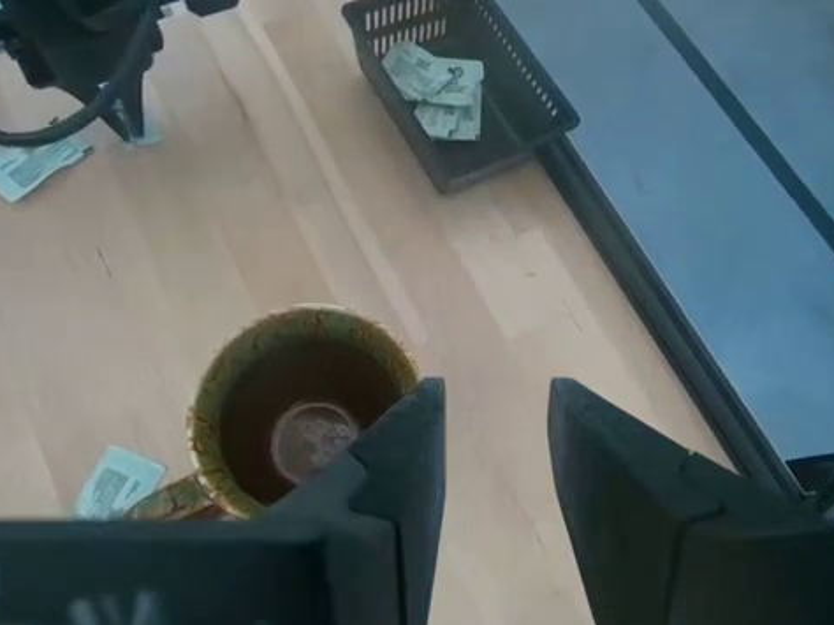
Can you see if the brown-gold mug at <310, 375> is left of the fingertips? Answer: Yes.
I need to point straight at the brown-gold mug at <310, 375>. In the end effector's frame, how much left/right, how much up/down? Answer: Shift 76 mm left and 86 mm down.
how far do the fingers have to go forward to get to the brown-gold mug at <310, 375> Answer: 181 mm or so.
